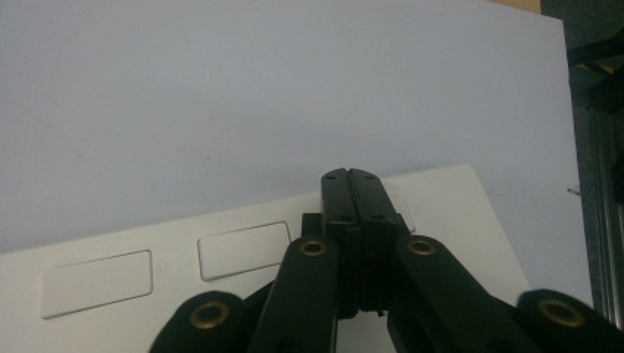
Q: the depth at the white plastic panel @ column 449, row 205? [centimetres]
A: 12.0cm
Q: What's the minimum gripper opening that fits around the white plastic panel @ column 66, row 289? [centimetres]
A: 1.3cm
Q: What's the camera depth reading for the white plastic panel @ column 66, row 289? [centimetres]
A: 9.4cm
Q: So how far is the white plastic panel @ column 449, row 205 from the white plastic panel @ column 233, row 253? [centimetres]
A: 8.0cm
